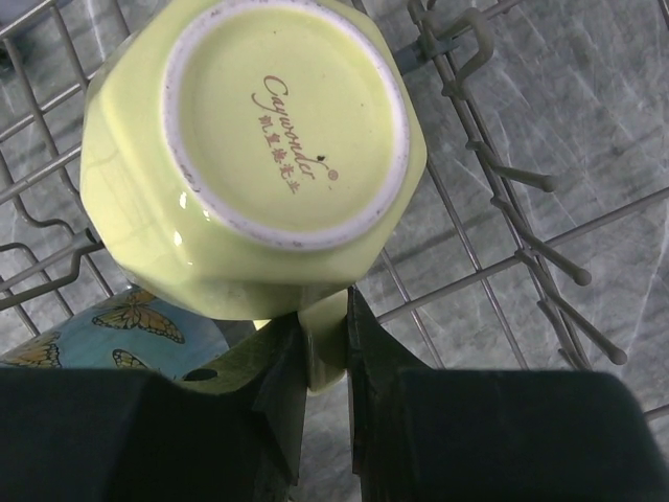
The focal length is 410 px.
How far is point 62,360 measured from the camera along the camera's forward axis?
0.15 m

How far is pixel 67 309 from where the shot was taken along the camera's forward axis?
0.26 metres

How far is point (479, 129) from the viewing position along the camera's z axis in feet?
0.72

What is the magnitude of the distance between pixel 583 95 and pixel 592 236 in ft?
0.25

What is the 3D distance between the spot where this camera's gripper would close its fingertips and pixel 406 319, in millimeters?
110

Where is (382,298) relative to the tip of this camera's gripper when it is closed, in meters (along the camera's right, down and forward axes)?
(0.029, 0.011, 0.096)

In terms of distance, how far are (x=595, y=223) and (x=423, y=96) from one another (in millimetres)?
120

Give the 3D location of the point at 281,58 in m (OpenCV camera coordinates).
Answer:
(-0.014, -0.044, 0.093)

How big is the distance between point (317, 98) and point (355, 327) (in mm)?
57

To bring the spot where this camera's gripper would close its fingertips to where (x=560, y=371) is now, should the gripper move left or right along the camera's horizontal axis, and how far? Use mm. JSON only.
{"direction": "right", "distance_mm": 24}

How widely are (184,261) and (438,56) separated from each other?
0.600ft

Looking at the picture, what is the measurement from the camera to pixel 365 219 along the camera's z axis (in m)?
0.09

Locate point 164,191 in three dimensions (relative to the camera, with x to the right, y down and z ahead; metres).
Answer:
(-0.036, -0.012, 0.083)

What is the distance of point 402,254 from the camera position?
9.38 inches

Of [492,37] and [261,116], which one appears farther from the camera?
[492,37]

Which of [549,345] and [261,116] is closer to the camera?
[261,116]

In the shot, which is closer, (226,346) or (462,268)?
(226,346)

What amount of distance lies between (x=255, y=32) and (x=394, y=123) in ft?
0.12

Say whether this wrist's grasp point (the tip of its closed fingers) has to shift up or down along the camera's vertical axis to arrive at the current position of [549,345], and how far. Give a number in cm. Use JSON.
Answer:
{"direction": "down", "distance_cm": 4.0}

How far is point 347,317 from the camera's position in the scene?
4.82 inches

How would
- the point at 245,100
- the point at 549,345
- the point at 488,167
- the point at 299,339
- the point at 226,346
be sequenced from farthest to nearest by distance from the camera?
1. the point at 549,345
2. the point at 488,167
3. the point at 226,346
4. the point at 299,339
5. the point at 245,100

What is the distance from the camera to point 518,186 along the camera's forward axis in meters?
0.23

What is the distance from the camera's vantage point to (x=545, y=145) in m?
0.22

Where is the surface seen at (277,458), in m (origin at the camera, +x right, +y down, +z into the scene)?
(-0.012, 0.040, 0.077)

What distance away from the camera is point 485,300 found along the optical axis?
24.2cm

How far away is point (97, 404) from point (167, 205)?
5.8 centimetres

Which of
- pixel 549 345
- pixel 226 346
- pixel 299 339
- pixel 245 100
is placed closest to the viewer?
pixel 245 100
